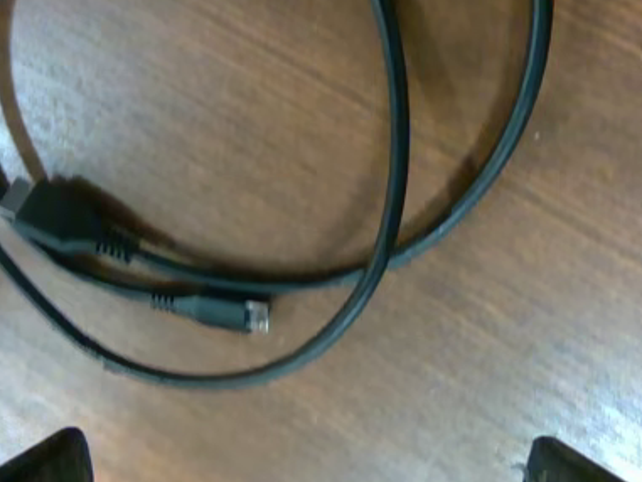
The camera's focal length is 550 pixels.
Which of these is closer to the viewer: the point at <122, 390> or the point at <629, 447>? The closer one is the point at <629, 447>.
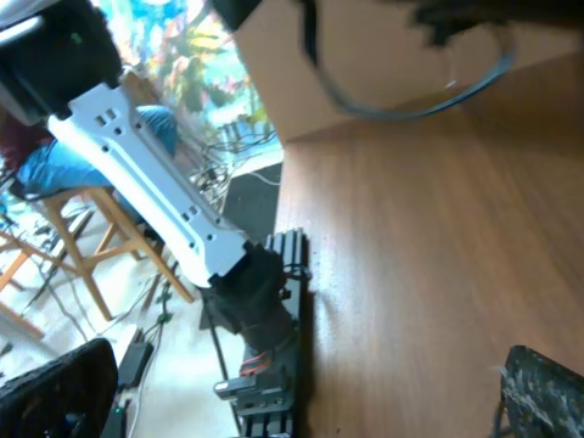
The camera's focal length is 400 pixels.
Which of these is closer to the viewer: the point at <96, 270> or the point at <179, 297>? The closer one is the point at <179, 297>.
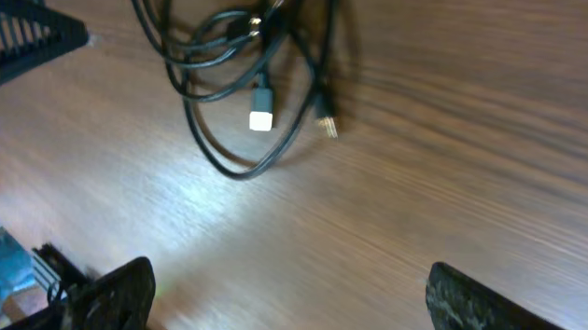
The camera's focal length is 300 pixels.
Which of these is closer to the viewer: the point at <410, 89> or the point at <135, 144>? The closer one is the point at <410, 89>.
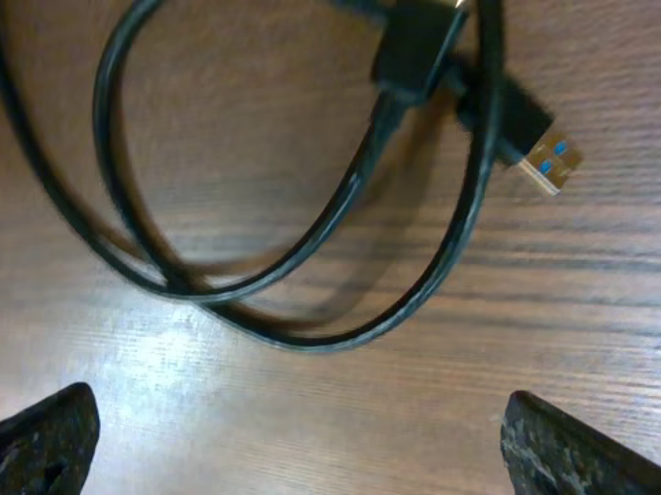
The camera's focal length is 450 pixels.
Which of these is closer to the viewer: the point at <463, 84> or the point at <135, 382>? The closer one is the point at <463, 84>.
